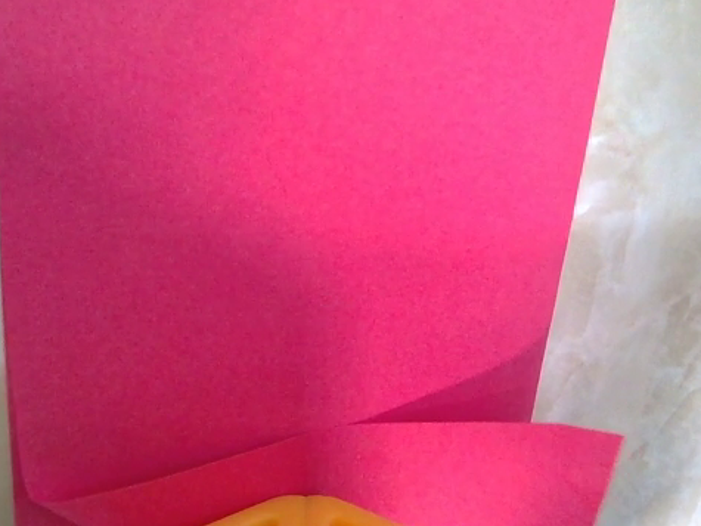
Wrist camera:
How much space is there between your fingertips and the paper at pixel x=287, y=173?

55 millimetres.

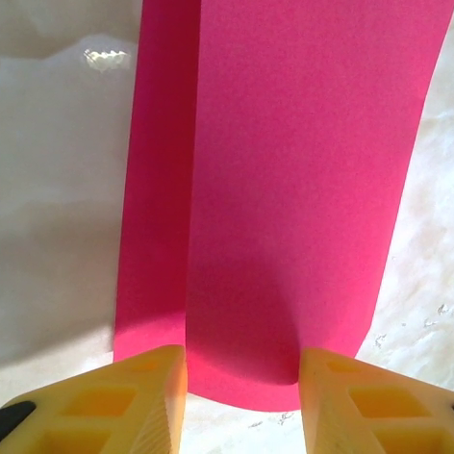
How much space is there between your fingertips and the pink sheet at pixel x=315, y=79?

75 millimetres.

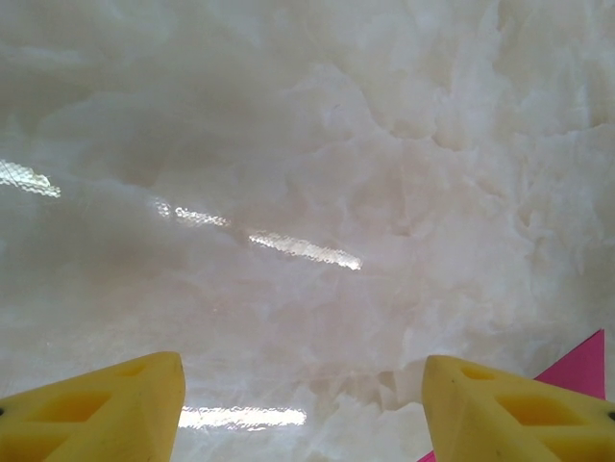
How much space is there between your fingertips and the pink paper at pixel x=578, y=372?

255 millimetres.

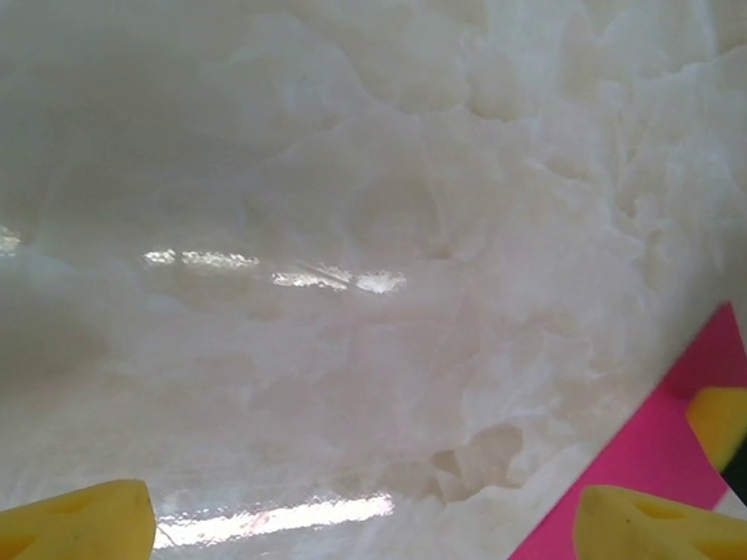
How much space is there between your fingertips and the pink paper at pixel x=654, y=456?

191 millimetres.

